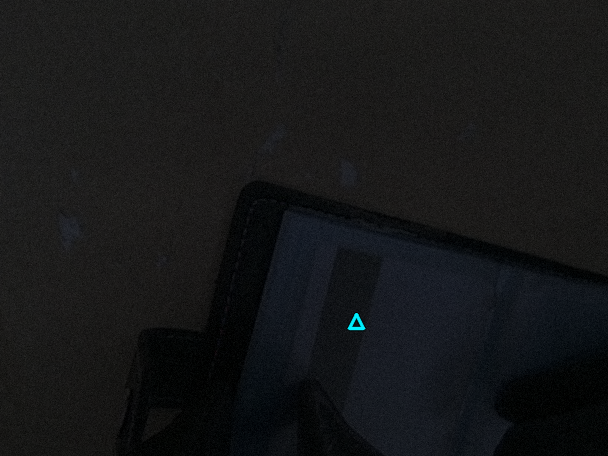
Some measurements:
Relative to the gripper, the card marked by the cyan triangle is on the right.
